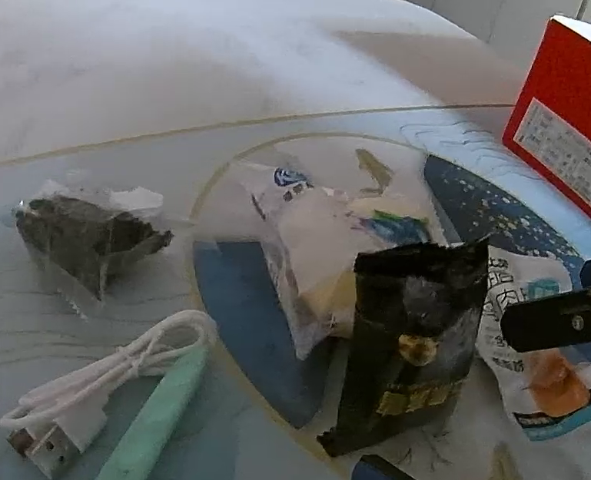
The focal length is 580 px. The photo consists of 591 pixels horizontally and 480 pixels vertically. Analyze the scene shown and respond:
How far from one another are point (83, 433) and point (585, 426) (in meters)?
0.208

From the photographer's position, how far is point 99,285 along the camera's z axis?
18.8cm

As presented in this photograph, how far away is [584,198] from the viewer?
382 millimetres

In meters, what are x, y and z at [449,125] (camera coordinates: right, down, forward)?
(0.119, -0.088, 0.421)

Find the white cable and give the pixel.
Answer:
(91, 396)

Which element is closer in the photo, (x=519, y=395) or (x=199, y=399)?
(x=199, y=399)

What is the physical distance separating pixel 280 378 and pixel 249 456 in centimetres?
3.5

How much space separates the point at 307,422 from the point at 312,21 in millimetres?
435

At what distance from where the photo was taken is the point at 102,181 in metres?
0.257

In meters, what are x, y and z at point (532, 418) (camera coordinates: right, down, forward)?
(0.097, 0.066, 0.207)

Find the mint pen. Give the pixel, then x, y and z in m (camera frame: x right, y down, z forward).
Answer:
[130, 473], at (-0.046, 0.066, 0.148)

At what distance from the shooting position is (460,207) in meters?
0.328

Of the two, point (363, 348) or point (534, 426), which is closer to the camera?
point (363, 348)

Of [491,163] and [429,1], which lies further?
[429,1]

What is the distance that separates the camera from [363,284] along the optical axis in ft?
0.534

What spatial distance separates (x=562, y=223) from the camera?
0.358 metres

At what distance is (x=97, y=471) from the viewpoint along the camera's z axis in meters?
0.153

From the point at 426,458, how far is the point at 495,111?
375mm

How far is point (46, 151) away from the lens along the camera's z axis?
26.6 cm
